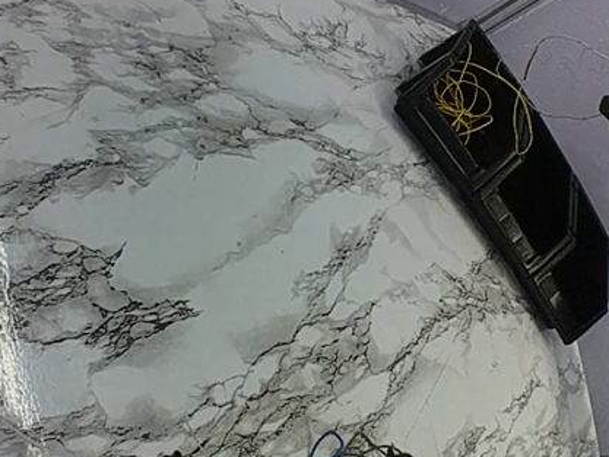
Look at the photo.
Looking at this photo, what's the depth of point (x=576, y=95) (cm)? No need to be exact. 65 cm.
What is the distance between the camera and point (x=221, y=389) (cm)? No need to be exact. 27 cm.
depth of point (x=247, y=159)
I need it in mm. 339 mm.
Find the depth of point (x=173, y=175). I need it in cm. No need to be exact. 30 cm.
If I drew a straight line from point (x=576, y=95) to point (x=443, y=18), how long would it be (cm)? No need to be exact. 23 cm.
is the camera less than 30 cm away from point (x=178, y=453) Yep.
